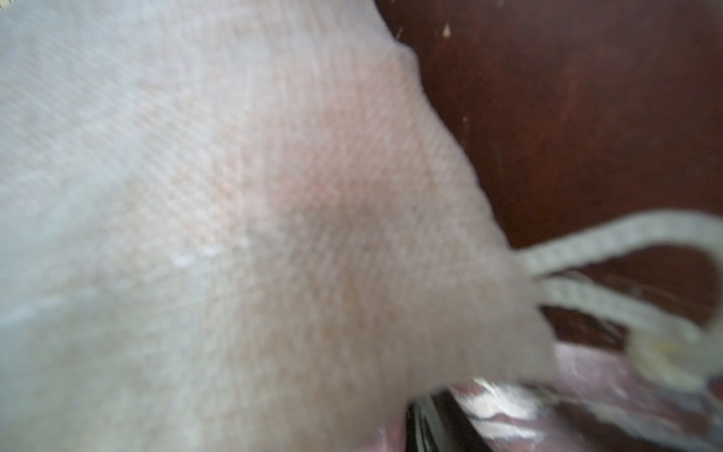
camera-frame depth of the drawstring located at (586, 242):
5.7 cm
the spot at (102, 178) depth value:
4.8 cm
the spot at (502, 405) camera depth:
9.0 cm
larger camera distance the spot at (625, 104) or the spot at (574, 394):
the spot at (574, 394)
